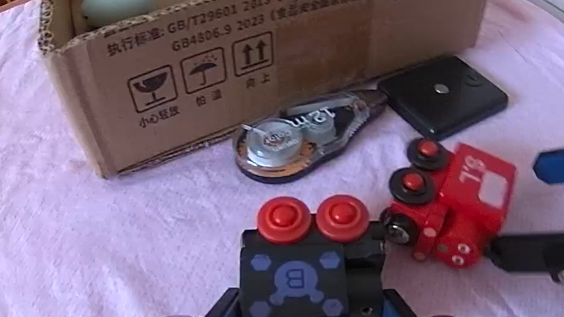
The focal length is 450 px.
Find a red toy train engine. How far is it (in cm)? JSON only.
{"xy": [449, 205], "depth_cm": 16.7}
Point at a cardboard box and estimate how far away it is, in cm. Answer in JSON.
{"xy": [149, 88], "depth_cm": 17.9}
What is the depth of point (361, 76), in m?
0.244
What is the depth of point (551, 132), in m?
0.241
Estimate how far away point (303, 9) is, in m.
0.192
